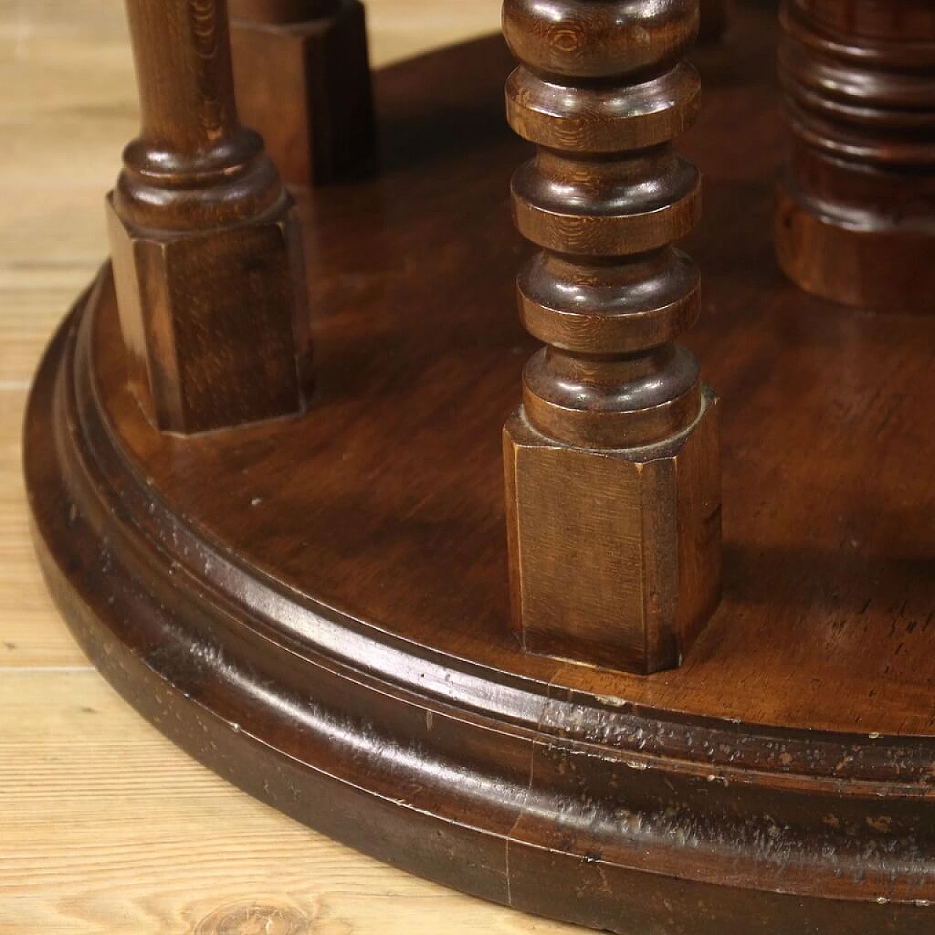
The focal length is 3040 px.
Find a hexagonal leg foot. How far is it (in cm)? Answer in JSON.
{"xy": [613, 544], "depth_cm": 70.9}
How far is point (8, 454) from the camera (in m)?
0.942
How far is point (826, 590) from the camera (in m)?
0.753
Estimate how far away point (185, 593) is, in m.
0.790
